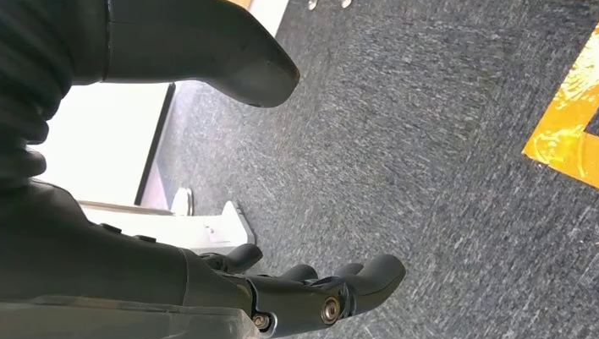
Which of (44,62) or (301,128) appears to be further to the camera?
(301,128)

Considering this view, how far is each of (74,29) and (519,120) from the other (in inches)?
26.79

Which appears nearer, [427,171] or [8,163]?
[8,163]

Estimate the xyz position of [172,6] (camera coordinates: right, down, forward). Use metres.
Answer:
(-0.030, -0.038, 0.085)

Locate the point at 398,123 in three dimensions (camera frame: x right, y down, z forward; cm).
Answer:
(22.7, -10.5, 84.3)

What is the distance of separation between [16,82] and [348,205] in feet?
2.922

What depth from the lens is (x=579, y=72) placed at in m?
0.551

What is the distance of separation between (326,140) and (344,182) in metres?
0.162

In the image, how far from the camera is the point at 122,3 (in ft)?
0.256

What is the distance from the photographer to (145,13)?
8.1cm

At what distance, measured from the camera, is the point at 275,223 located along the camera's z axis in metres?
1.234

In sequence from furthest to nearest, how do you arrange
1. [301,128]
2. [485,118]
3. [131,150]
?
[131,150]
[301,128]
[485,118]

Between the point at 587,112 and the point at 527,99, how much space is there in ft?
0.301

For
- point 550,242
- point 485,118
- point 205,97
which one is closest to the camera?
point 550,242

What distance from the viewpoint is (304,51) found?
4.142 feet

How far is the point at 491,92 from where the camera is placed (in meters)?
0.664

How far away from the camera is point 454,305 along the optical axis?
641 millimetres

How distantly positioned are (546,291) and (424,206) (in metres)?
0.260

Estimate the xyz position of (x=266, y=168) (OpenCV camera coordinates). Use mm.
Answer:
(-121, -3, 1356)

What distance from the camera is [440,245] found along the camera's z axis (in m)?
0.691

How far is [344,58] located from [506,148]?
22.40 inches

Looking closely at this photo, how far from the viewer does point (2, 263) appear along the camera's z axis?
6.5cm
